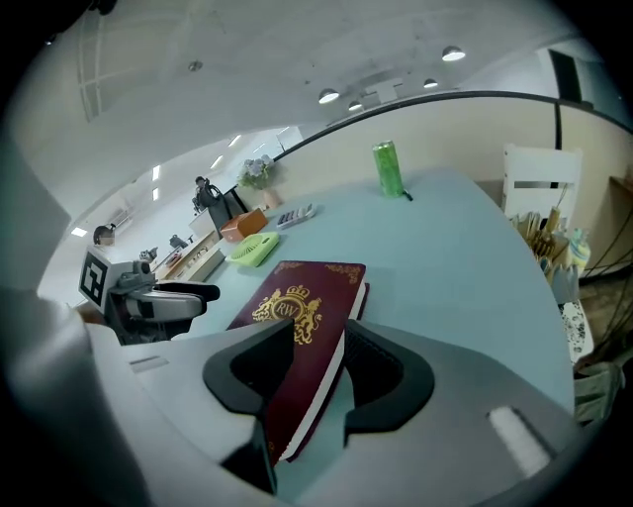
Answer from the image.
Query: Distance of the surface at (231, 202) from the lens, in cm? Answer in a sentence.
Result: In this image, the depth of the surface at (231, 202) is roughly 105.7 cm.
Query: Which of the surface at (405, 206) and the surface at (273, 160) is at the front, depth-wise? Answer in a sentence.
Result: Looking at the surface at (405, 206) and the surface at (273, 160), what sits nearer the lens is the surface at (405, 206).
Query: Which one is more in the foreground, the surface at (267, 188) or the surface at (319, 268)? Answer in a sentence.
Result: Looking at the surface at (267, 188) and the surface at (319, 268), what sits nearer the lens is the surface at (319, 268).
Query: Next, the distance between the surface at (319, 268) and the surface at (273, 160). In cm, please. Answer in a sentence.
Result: distance from the surface at (319, 268) to the surface at (273, 160) is roughly 69.8 cm
